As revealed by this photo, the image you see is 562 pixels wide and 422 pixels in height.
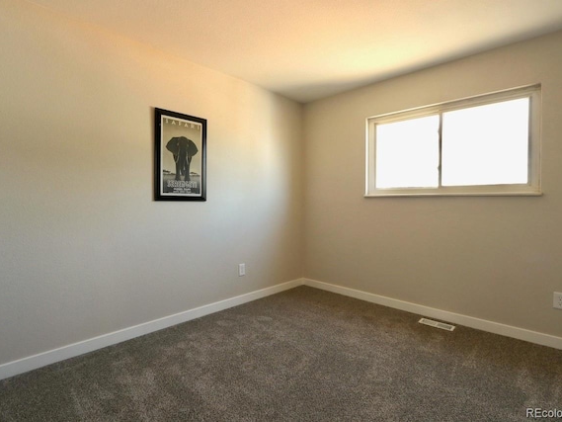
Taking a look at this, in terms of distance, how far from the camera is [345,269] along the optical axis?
3.43m

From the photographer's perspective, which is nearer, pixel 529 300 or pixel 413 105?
pixel 529 300

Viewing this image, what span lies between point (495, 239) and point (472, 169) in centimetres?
62

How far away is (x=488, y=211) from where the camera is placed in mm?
2472

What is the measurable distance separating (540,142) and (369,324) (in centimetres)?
193

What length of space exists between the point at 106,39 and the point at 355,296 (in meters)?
3.29

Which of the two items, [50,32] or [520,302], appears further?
[520,302]

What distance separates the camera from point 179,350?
211 centimetres

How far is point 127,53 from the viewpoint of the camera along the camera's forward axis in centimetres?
223

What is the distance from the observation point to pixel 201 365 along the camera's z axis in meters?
1.91

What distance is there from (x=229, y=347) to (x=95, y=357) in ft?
3.00

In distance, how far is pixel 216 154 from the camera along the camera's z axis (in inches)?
112

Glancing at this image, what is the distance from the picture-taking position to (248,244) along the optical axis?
3.18 m

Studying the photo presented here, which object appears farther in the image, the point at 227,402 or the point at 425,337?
the point at 425,337

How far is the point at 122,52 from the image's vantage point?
7.23 ft

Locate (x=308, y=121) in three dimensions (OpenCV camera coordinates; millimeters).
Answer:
(344, -1137, 3753)

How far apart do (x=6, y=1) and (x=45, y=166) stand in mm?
987

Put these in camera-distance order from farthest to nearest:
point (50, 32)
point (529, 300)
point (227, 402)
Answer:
point (529, 300)
point (50, 32)
point (227, 402)

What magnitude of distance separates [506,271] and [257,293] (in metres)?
2.28

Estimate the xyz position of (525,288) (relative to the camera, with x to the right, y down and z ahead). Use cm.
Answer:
(188, 59, 233)

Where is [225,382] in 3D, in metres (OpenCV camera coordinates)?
(-0.33, 1.01, 1.73)

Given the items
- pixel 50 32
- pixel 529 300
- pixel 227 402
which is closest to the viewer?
pixel 227 402

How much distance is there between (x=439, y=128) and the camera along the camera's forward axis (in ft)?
9.21
